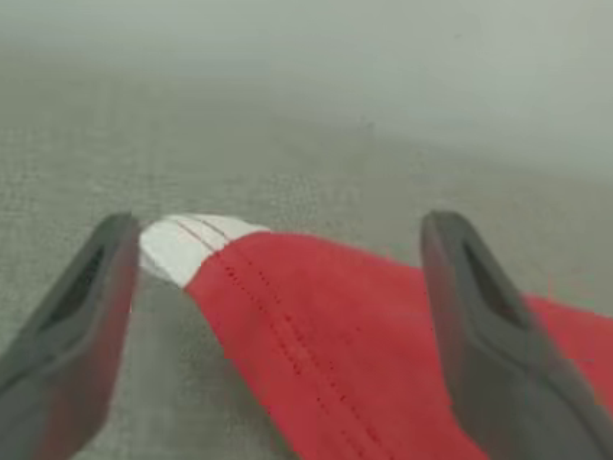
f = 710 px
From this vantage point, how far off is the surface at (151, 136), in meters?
0.273 m.
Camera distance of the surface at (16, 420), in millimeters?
72 mm.
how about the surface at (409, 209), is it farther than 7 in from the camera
Yes.
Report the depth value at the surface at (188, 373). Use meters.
0.196 m.
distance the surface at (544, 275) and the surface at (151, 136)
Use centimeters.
17.9 cm.
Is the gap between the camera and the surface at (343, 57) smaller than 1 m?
Yes.
